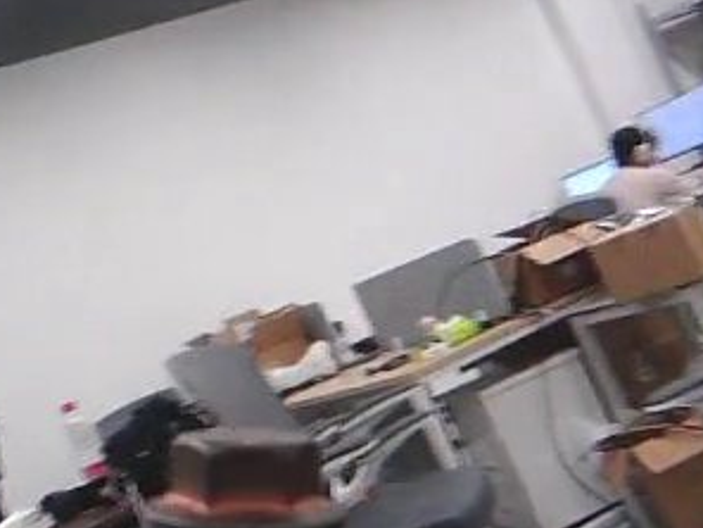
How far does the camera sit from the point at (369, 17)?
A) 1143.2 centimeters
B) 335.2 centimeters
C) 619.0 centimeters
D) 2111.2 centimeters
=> C) 619.0 centimeters
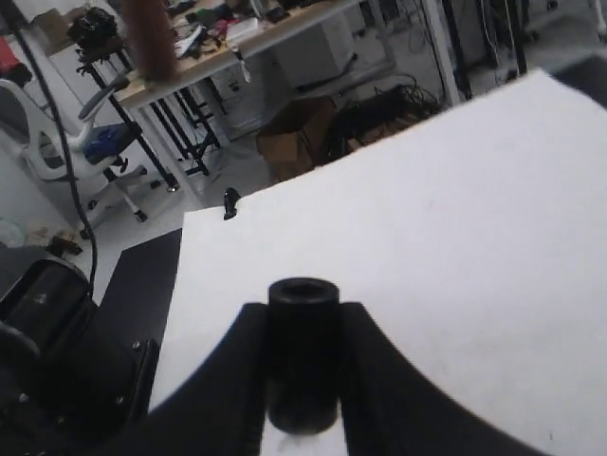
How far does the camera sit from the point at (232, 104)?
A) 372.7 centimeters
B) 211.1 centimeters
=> A) 372.7 centimeters
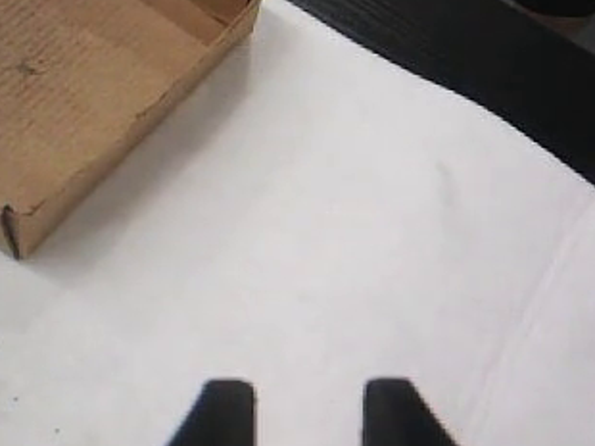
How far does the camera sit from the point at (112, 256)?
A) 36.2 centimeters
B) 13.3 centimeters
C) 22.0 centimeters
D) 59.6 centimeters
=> A) 36.2 centimeters
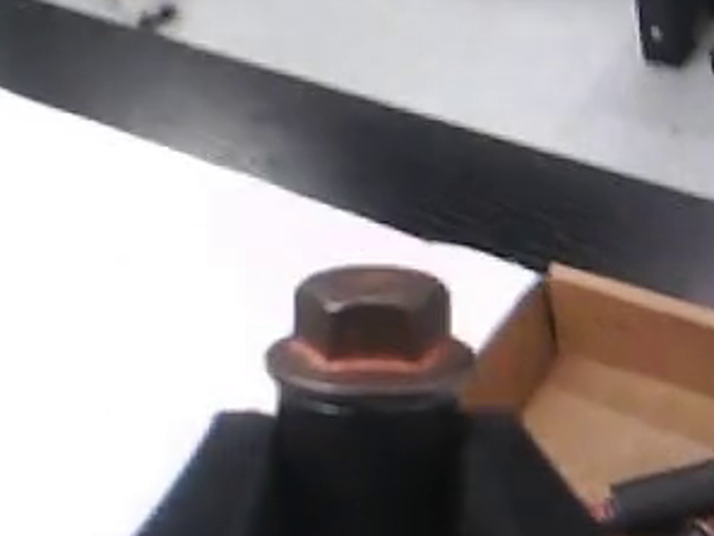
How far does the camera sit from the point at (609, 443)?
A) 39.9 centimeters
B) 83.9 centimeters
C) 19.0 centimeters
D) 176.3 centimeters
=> A) 39.9 centimeters
